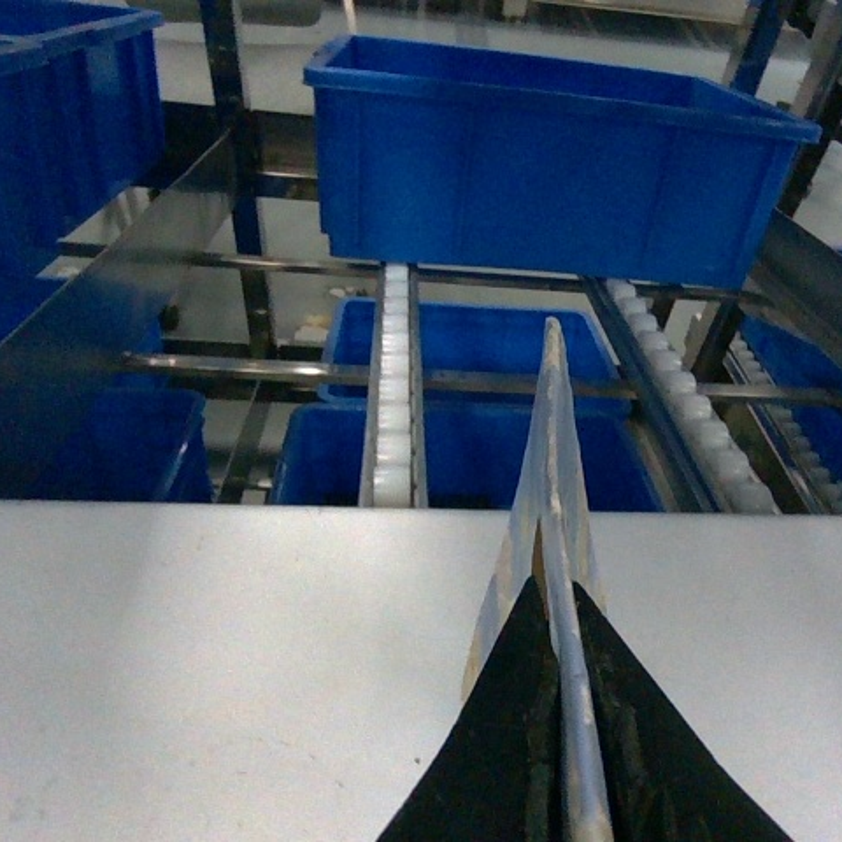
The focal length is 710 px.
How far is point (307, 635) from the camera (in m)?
0.279
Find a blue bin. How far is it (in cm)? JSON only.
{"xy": [463, 156], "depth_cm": 62.8}
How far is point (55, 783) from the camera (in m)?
0.232
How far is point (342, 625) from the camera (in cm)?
28.4
